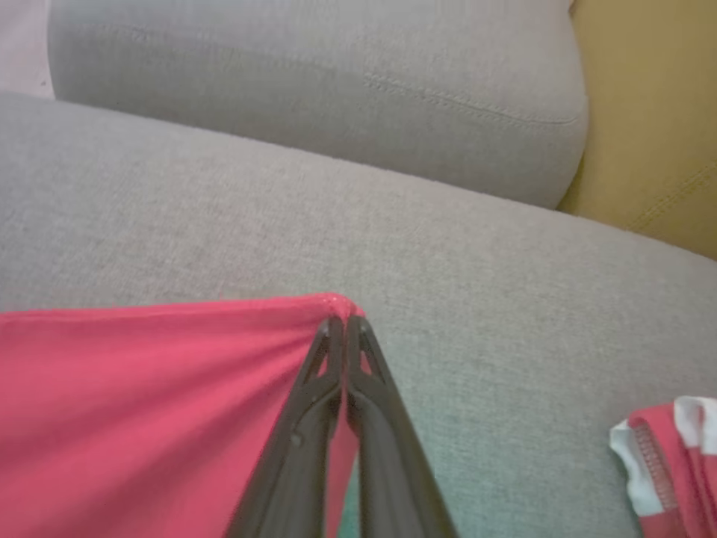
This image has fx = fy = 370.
The mustard cushion near (697, 135) appears at a camera distance of 30.1 centimeters.
The distance between the lens and the point at (357, 276) is 17.2 centimeters.
Measured from the camera, the grey backrest near (309, 81) is 33.1 centimeters away.
